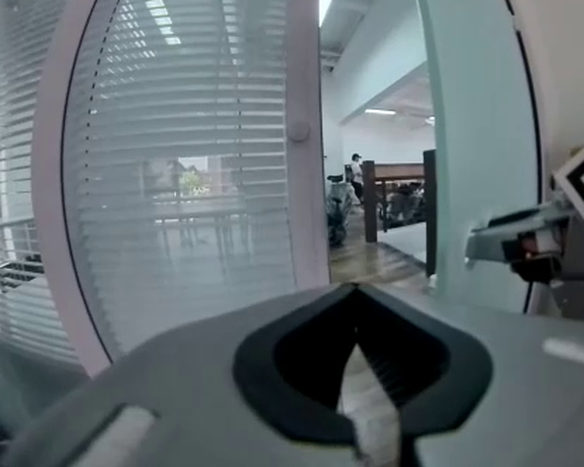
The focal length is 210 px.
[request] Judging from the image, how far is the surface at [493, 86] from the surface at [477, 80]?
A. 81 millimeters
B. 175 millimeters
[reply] A
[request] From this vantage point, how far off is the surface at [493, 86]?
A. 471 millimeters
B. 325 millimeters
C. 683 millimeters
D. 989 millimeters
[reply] B
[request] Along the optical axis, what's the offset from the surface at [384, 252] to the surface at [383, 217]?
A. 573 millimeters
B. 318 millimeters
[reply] A
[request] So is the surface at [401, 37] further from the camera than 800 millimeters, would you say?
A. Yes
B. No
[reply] A
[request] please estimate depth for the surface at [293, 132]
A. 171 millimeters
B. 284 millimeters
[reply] B
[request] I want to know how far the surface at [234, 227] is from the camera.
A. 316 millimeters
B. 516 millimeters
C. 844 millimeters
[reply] A
